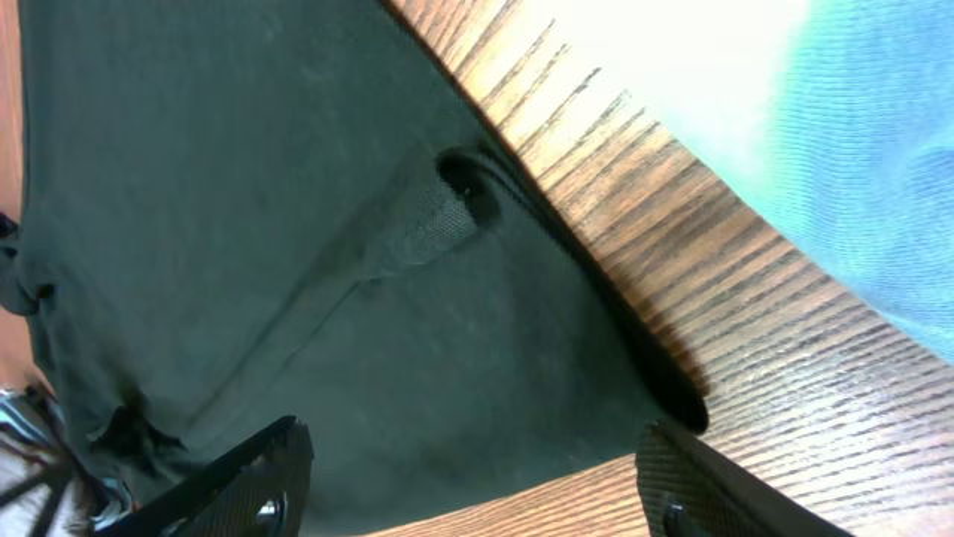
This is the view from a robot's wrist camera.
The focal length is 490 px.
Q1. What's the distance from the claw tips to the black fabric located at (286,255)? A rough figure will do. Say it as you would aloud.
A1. Fifteen centimetres.

